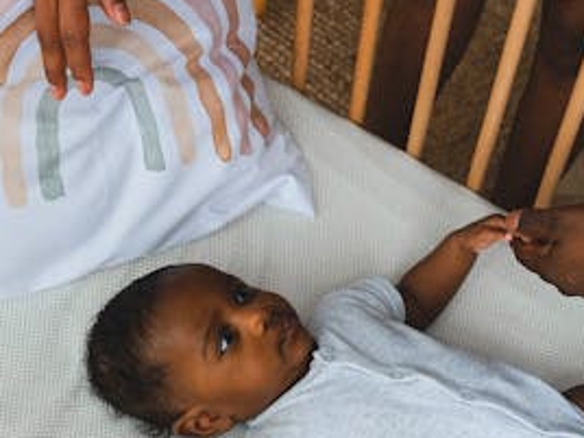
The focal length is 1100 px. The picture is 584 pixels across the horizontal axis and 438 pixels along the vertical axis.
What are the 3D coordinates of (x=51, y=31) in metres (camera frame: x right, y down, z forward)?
(-0.21, -0.16, 1.02)

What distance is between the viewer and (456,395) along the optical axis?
1.04m

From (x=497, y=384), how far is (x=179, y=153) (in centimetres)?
40

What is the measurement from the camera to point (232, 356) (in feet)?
3.50

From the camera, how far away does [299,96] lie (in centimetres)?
138

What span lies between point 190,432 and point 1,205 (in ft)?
0.90

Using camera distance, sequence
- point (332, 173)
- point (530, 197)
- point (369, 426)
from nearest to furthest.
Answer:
1. point (369, 426)
2. point (332, 173)
3. point (530, 197)

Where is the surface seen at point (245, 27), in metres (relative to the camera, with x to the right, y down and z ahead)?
(-0.05, -0.21, 1.22)

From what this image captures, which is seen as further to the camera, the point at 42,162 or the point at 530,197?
the point at 530,197

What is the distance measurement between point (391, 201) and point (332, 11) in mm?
884

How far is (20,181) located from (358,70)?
0.42 m

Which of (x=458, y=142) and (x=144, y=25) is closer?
(x=144, y=25)

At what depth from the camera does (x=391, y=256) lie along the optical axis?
1237 millimetres

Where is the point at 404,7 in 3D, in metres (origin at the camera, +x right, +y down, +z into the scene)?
(0.15, -0.28, 1.46)

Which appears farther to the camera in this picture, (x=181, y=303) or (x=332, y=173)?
(x=332, y=173)

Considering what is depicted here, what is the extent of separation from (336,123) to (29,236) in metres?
0.40

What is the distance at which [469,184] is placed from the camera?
1.27 metres

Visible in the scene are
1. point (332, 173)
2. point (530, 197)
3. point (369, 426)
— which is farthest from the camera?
point (530, 197)

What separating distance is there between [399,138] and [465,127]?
11.8 inches

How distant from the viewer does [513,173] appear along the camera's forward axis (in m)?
1.59

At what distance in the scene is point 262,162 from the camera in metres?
1.24

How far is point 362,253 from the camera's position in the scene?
1.24 meters

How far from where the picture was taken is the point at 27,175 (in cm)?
109
